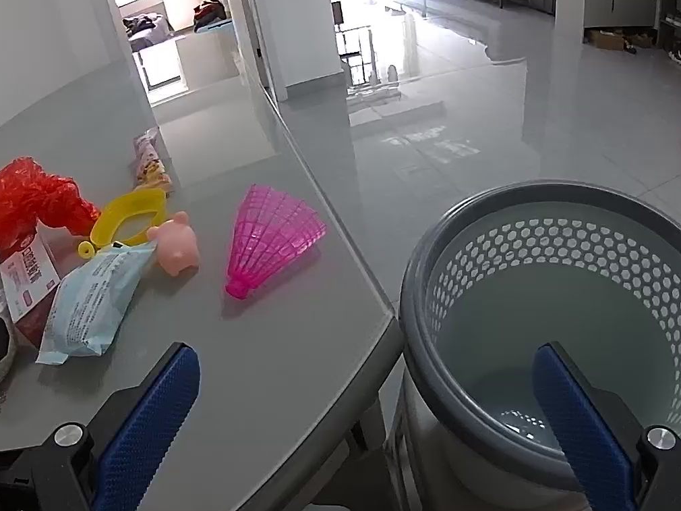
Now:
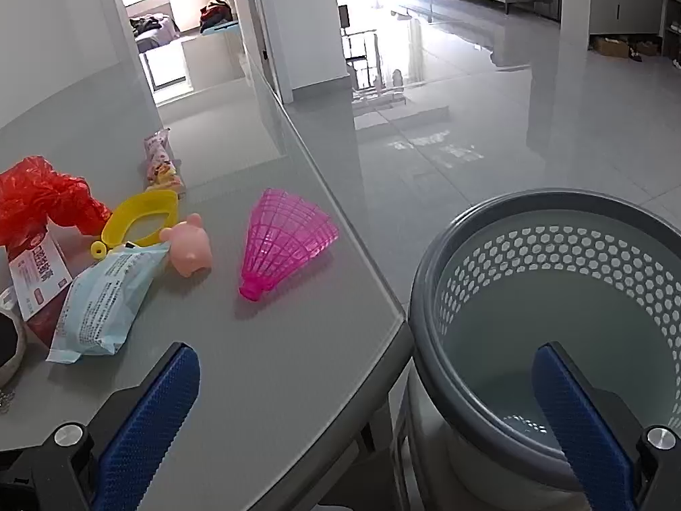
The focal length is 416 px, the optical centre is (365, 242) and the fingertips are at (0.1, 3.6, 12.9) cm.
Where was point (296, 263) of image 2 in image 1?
[282, 260]
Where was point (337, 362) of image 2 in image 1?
[325, 360]
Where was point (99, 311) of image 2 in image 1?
[86, 312]
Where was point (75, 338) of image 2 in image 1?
[62, 339]
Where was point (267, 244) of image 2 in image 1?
[253, 241]
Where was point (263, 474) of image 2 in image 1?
[251, 473]
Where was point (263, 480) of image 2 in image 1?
[250, 479]
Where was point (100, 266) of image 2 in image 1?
[88, 266]
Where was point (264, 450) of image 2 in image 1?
[252, 449]
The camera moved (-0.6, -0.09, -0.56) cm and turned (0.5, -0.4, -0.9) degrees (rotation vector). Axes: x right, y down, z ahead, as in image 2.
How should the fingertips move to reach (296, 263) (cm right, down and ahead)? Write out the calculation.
In image 1: (282, 260)
Lens distortion: too large to triangulate
Depth by eye ≈ 27.0 cm
Right of the camera = (x − centre x) × depth / focal length = (296 − 365) × 27.0 / 416 = -4.5 cm
Down from the camera = (y − centre y) × depth / focal length = (263 − 242) × 27.0 / 416 = 1.4 cm
From the fingertips = (right, down, depth) − fingertips = (-4.5, 1.4, 27.0) − (0.1, 3.6, 12.9) = (-4.6, -2.2, 14.1) cm
Between the fingers? no
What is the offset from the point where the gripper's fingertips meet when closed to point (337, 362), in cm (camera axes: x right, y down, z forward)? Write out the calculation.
In image 1: (325, 360)
Lens distortion: too large to triangulate
Depth by eye ≈ 22.8 cm
Right of the camera ≈ -1.6 cm
Down from the camera ≈ 6.8 cm
From the fingertips = (right, down, depth) − fingertips = (-1.6, 6.8, 22.8) − (0.1, 3.6, 12.9) = (-1.7, 3.2, 9.9) cm
Between the fingers? no
